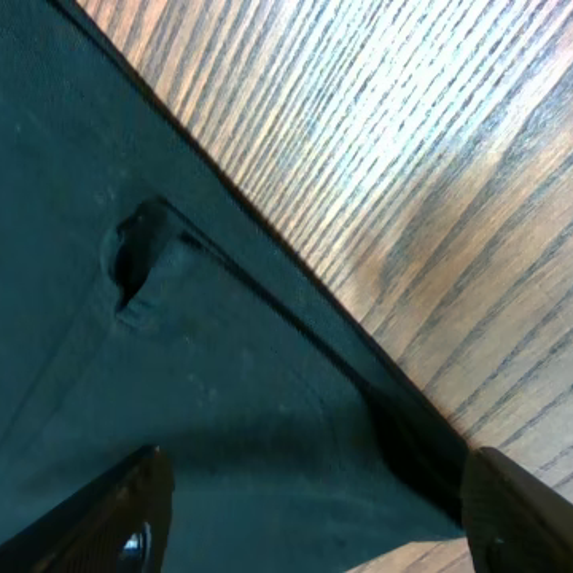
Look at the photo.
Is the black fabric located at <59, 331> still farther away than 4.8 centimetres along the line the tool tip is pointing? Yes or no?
yes
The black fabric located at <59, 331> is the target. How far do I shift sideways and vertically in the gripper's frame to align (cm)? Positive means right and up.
(-10.7, -3.5)
